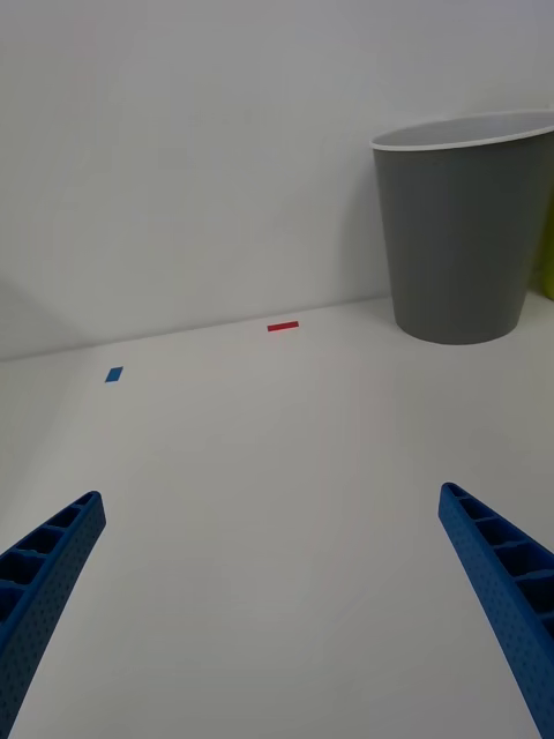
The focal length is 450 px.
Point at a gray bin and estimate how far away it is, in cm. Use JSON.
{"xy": [468, 231], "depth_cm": 45.3}
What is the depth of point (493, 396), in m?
0.45
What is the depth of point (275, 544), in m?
0.34
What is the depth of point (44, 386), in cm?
61.1
